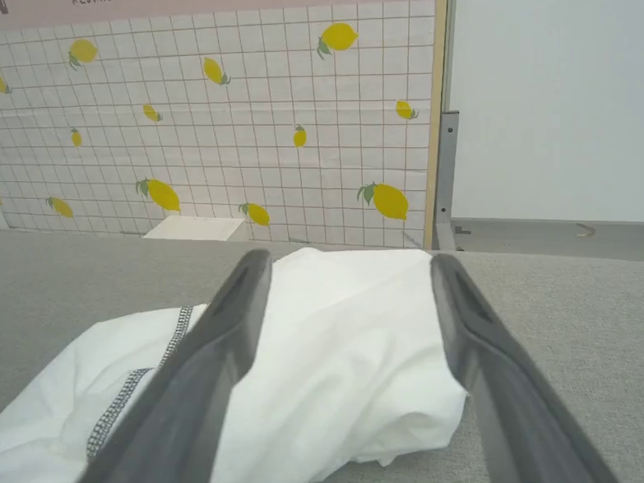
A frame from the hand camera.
Input: Next, the distance between the garment at pixel <319, 341> and the spot at <584, 47>. (in cm) Roughly is fine.
Output: around 97 cm
Input: How far away from the viewer does the spot at <275, 477> sit? (in cm) Roughly is fine.
Output: around 20 cm
Input: Which would the camera see as farther away: the garment at pixel <319, 341> or the spot at <238, 46>?
Output: the spot at <238, 46>
Input: whats closer to the camera the spot at <361, 427> or the spot at <584, 47>
Output: the spot at <361, 427>
Input: Looking at this photo, what's the depth of the spot at <372, 48>? (in cm) Roughly is fine.
Output: around 79 cm
Input: Find the depth of the spot at <250, 132>. (in cm) Roughly is fine.
Output: around 94 cm
Input: Say the depth of the spot at <139, 88>. (in cm) Roughly is fine.
Output: around 94 cm
Input: How far do you reckon the spot at <361, 427> is from the spot at <250, 132>? (in cm) Roughly is fine.
Output: around 82 cm
